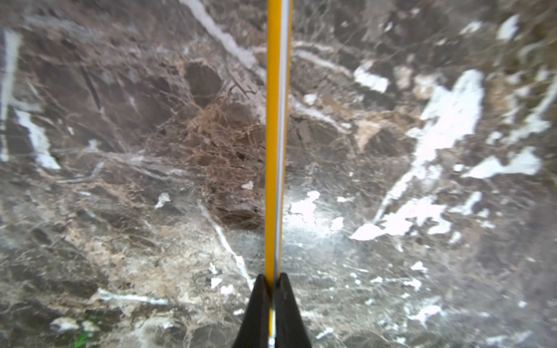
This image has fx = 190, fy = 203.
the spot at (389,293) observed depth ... 146 mm
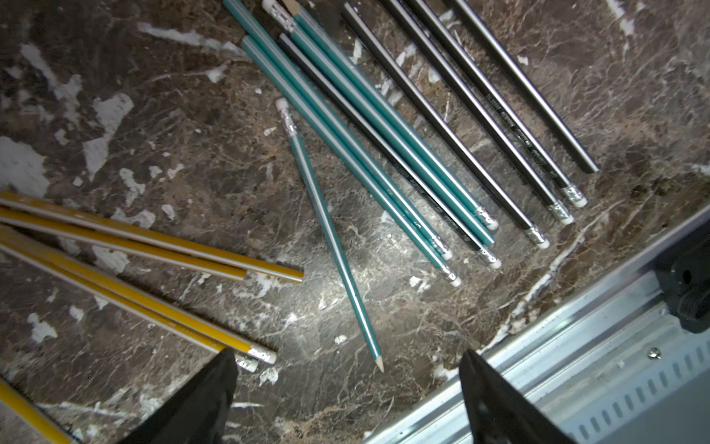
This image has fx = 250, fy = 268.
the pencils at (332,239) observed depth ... 156 mm
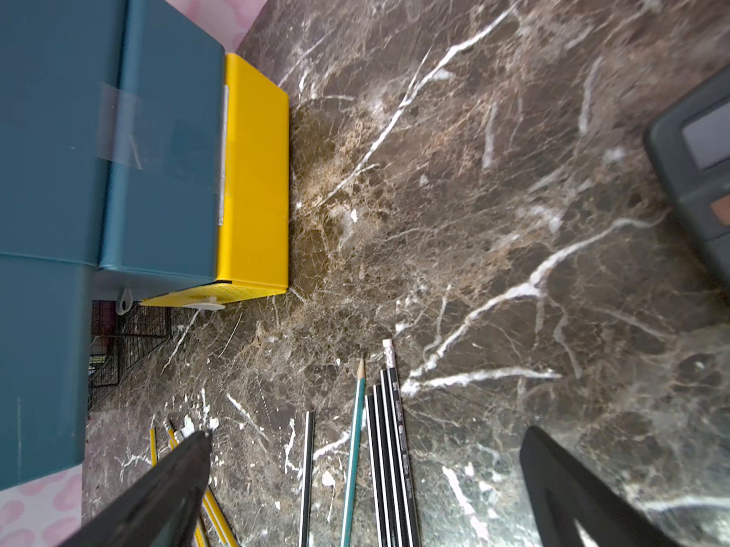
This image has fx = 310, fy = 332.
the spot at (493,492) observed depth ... 183 mm
